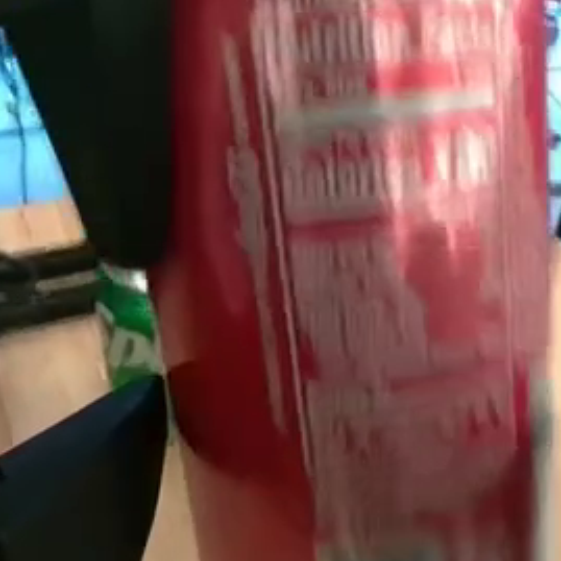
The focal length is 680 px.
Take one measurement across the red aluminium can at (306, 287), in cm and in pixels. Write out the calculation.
True size ≈ 5.5 cm
Opposite edges: (153, 287), (547, 287)
Size in the image = 547 - 153 = 394 px
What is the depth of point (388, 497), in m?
0.091
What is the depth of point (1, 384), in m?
0.452
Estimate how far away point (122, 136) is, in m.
0.084
